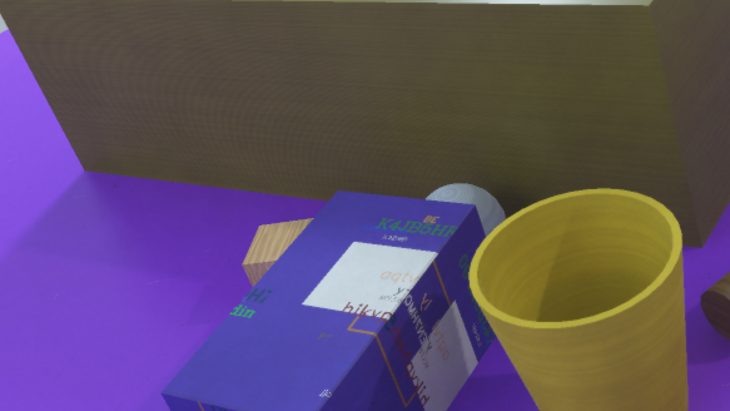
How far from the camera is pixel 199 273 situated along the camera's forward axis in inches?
26.10

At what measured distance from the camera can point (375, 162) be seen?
0.638m

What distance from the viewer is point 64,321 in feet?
2.190

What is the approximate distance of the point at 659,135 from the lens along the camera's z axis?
0.527 m

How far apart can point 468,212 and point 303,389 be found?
0.106 metres

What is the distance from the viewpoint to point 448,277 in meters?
0.515

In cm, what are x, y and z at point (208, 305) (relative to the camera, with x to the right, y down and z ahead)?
(-7.6, 4.9, 63.8)

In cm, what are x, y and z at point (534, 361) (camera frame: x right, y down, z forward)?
(5.8, 5.4, 44.3)

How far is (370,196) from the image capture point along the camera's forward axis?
21.87 inches

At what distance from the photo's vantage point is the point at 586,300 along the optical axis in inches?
19.61

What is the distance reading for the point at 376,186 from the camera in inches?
25.57

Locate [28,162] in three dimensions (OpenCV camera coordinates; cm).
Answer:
(-21.2, -2.7, 83.0)

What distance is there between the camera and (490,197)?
0.574 meters
